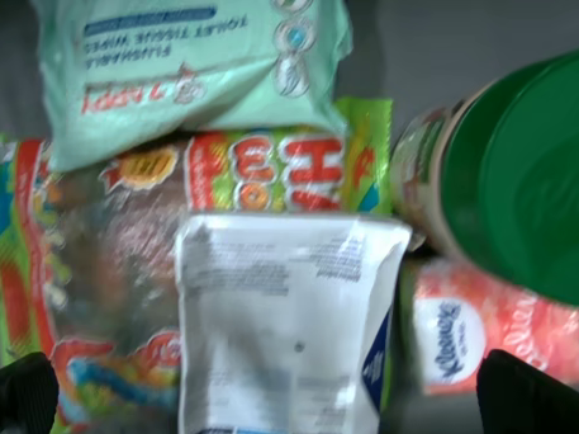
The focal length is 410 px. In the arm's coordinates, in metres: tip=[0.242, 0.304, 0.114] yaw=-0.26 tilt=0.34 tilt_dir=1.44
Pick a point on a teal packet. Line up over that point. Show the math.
Teal packet: at (160, 67)
Where the gripper would land: (273, 307)
Error right in the image ≈ -0.041 m
Error up in the image ≈ 0.082 m
Image right, in the arm's axes = (cos(yaw), sin(yaw)) = (cos(-0.26), sin(-0.26)) = (0.966, -0.257)
Image up, in the arm's axes = (-sin(yaw), cos(yaw)) = (0.257, 0.966)
Move = error right · image right + error up · image up = -0.041 · (0.966, -0.257) + 0.082 · (0.257, 0.966) = (-0.019, 0.090) m
New position = tip + move = (0.242, 0.304) + (-0.019, 0.090) = (0.223, 0.394) m
Length of the move = √((-0.019)² + 0.090²) = 0.092 m
Lined up to begin with (within 0.02 m)? 0.092 ≥ 0.02, so no
